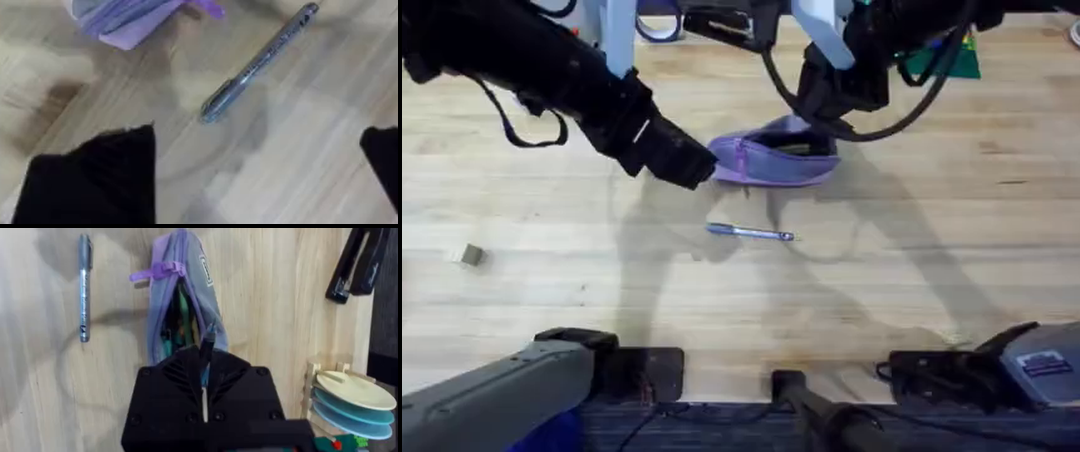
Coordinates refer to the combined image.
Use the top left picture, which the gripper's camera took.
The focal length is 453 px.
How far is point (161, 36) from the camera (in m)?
0.386
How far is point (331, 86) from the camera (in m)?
0.417
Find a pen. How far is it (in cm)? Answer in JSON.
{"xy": [261, 62], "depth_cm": 39.7}
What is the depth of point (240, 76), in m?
0.394
